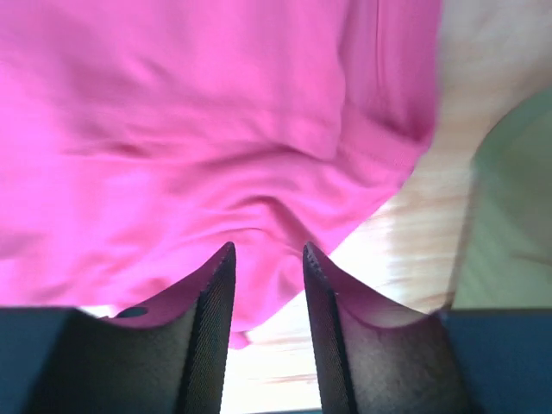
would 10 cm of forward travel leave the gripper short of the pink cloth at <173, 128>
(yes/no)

No.

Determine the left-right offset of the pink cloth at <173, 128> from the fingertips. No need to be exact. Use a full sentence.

The side offset from the fingertips to the pink cloth at <173, 128> works out to 6 cm to the left.

